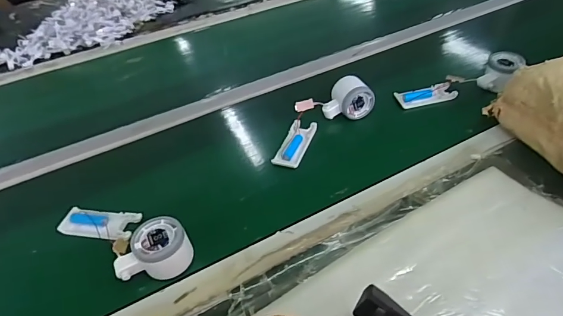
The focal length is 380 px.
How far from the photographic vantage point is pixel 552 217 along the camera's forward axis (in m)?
0.438

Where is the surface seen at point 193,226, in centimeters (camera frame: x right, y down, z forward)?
(-11.7, 9.3, 51.4)

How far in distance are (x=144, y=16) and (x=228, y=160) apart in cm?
60.2

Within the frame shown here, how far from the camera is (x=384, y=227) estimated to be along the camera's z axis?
459mm

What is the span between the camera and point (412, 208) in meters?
0.474

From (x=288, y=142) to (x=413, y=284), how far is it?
0.287 metres

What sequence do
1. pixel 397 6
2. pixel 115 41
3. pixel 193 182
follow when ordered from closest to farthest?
pixel 193 182 < pixel 115 41 < pixel 397 6

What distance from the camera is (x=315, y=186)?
541 mm

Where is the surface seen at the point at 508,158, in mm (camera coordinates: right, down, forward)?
(332, 2, 523)

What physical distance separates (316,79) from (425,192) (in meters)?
0.330

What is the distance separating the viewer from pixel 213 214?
20.70 inches

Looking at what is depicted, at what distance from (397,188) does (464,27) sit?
1.532 m

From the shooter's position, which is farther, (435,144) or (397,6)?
(397,6)

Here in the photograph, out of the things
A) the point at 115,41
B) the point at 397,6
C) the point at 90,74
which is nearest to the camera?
the point at 90,74

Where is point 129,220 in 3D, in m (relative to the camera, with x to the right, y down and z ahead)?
(-0.203, 0.086, 0.526)

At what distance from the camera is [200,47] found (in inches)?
34.09

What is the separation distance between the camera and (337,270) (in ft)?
1.392

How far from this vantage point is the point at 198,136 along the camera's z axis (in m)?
0.636

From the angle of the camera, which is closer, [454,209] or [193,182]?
[454,209]

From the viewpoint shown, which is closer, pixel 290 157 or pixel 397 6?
pixel 290 157

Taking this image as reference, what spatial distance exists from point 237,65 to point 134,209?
435 millimetres

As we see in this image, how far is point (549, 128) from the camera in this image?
470 mm

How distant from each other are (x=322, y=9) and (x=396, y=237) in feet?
2.350
